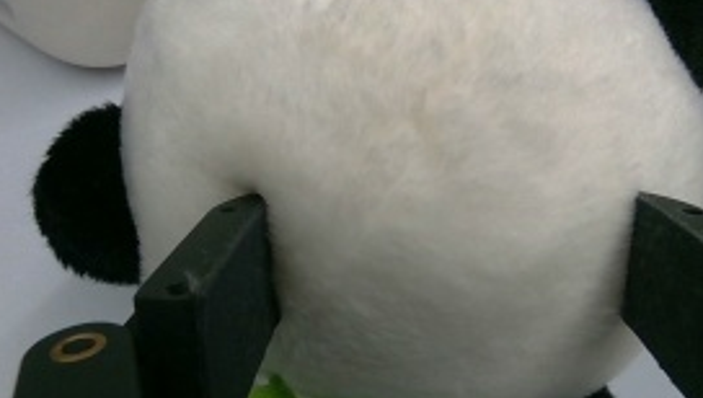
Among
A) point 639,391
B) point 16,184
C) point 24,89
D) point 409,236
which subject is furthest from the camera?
point 24,89

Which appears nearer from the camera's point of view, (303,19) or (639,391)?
(303,19)

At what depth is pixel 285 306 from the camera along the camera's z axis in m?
0.098

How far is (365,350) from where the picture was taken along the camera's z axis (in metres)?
0.094

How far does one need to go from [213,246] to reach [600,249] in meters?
0.059

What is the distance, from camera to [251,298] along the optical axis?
8.3 centimetres

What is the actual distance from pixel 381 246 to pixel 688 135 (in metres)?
0.057

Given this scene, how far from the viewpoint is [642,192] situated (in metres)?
0.087

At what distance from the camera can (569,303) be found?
0.087 metres

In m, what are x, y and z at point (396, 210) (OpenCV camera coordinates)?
(0.007, 0.002, 0.084)

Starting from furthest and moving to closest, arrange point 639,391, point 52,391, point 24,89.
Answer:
1. point 24,89
2. point 639,391
3. point 52,391

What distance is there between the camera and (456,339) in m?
0.089

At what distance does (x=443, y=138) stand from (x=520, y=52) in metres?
0.018

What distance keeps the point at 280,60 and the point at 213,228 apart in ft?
0.089

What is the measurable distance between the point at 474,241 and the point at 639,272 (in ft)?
0.093

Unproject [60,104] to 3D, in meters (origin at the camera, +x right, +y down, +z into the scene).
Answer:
(-0.115, -0.038, 0.233)

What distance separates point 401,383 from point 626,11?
0.073 m

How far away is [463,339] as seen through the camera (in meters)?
0.089

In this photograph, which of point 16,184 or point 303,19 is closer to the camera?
point 303,19

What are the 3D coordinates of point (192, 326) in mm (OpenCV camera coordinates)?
(-17, 14, 64)

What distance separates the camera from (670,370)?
7.8cm

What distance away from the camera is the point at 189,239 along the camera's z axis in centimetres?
7.8

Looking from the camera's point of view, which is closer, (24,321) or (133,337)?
(133,337)
